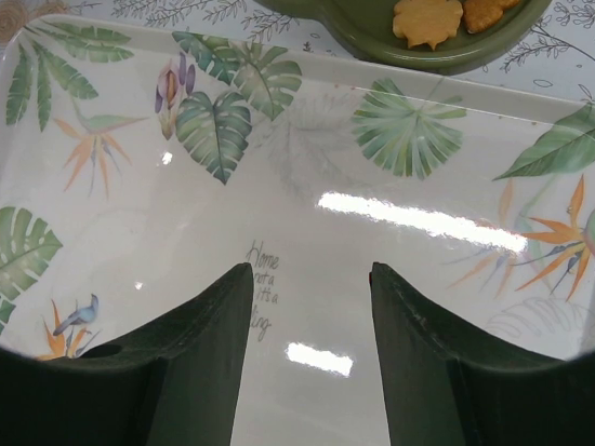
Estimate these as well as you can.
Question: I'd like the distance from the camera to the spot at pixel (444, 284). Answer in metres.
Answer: 0.261 m

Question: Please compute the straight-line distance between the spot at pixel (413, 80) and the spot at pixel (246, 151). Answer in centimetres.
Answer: 12.0 cm

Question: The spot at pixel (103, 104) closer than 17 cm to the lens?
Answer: no

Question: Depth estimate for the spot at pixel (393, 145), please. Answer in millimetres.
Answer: 274 mm

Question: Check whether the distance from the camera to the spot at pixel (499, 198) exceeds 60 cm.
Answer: no

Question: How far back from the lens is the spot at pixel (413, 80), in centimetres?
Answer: 26.5 cm

